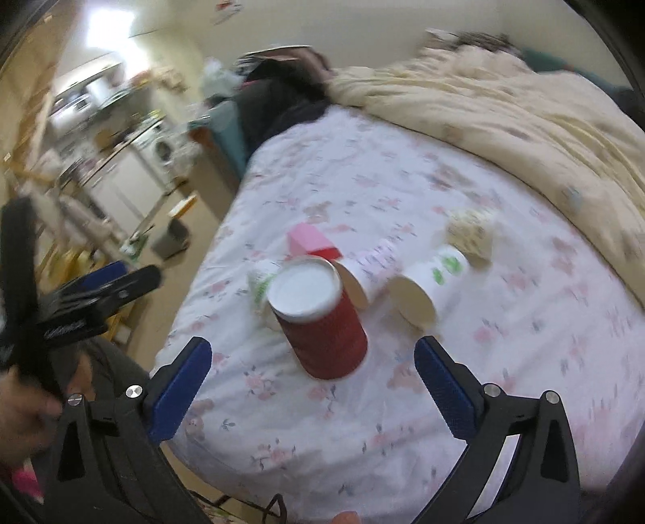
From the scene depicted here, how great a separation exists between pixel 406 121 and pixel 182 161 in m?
0.81

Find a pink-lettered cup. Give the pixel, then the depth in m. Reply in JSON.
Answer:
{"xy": [367, 274], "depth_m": 0.265}

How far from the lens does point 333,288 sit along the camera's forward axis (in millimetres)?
188

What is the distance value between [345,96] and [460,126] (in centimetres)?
54.4

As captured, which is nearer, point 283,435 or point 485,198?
point 283,435

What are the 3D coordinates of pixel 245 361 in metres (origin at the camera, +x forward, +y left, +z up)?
(0.298, 0.087, -0.120)

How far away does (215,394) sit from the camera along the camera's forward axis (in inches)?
10.59

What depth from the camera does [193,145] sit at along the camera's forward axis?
2.618ft

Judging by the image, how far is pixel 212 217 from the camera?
160.3 cm

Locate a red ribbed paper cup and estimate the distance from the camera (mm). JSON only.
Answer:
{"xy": [326, 334], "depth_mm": 196}

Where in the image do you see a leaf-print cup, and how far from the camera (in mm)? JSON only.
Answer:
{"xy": [427, 286], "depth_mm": 219}

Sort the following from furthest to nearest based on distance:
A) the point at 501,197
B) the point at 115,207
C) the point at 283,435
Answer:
the point at 115,207, the point at 501,197, the point at 283,435

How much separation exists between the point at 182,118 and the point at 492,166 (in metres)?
3.27

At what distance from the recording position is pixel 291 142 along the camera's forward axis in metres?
0.66

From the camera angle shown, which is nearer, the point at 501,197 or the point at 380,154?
the point at 501,197

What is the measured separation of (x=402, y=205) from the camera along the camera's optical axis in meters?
0.39

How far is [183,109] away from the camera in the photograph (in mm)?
2342

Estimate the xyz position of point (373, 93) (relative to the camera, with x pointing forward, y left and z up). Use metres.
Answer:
(0.622, -0.189, 0.549)

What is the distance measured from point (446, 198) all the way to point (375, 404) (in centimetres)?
33.8

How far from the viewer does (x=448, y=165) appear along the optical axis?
0.41 m
